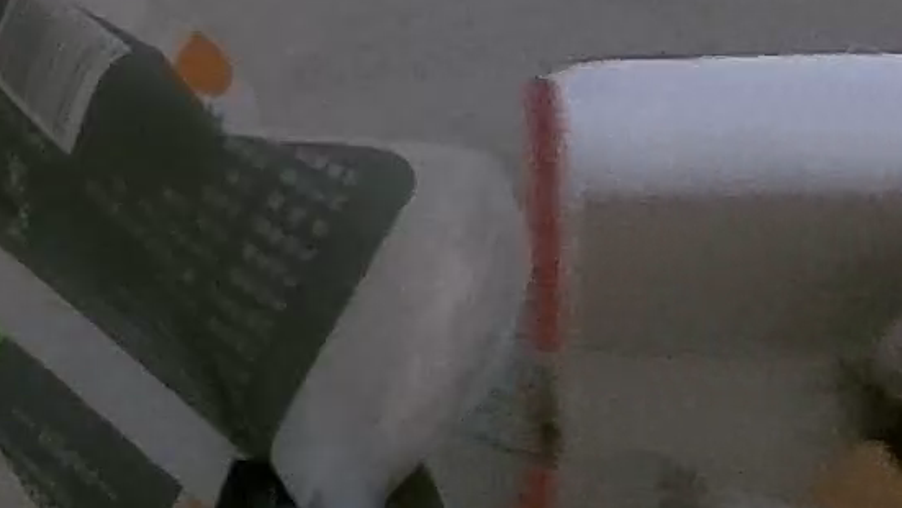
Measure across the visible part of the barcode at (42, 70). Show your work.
Actual span ≈ 1.7 cm
Endpoints: (22, 110), (76, 7)
Span in pixels = √((76 - 22)² + (110 - 7)²) = 116 px
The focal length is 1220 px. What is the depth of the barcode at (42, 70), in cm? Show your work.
Distance = focal length × actual span / span in pixels = 1220 × 1.7 / 116 = 17.9 cm
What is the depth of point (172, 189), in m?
0.150
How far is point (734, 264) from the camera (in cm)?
33.9
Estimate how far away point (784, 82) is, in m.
0.298
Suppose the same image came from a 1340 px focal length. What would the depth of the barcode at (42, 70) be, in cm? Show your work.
Distance = focal length × actual span / span in pixels = 1340 × 1.7 / 116 = 19.6 cm
